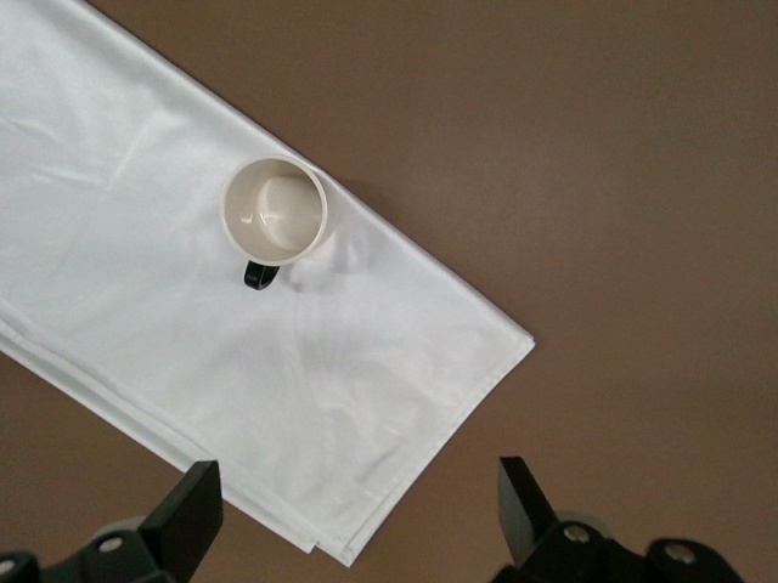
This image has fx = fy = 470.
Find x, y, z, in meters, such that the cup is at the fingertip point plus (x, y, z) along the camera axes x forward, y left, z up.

(0.315, 0.109, 0.154)

